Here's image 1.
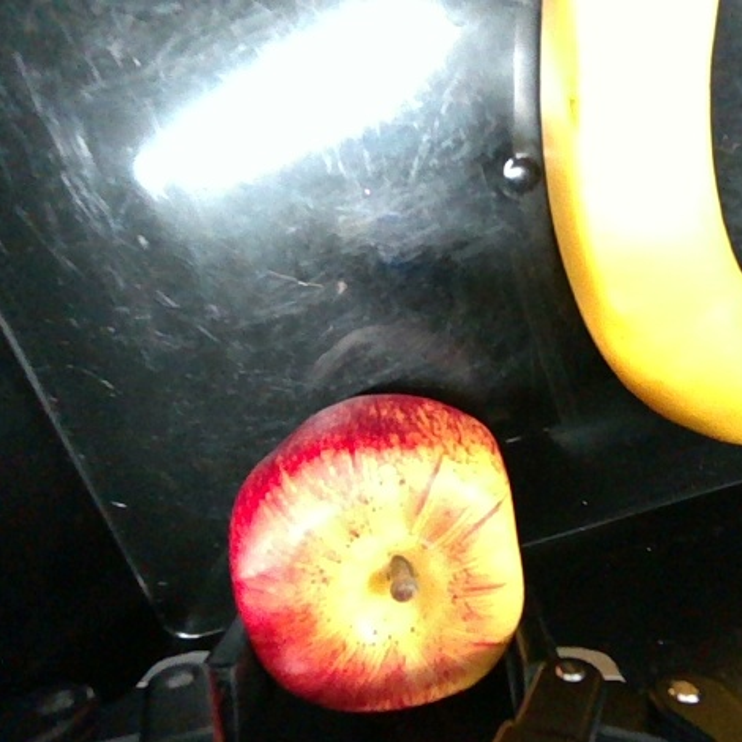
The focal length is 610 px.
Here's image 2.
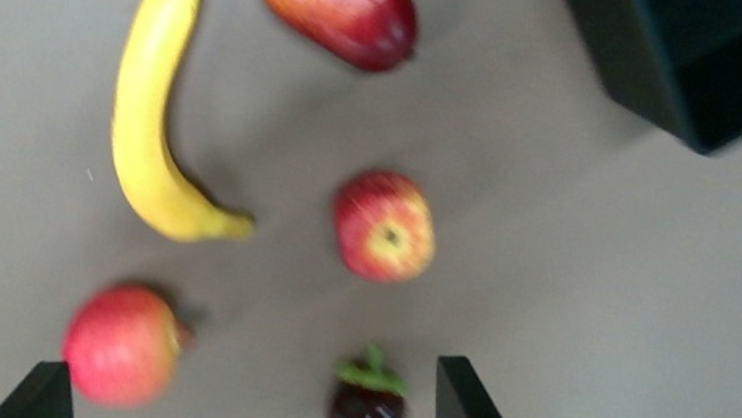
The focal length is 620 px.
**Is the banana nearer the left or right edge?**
Left

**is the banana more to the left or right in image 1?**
Right

